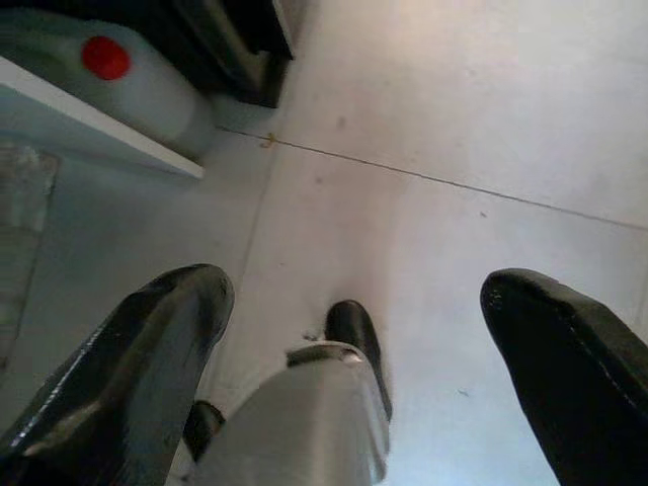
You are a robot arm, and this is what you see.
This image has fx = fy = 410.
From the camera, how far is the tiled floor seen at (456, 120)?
62.2 cm
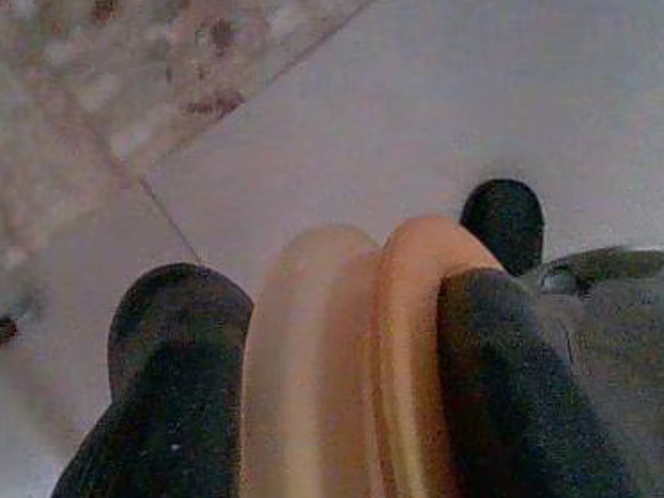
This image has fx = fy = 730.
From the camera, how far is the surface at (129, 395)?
6.8 cm
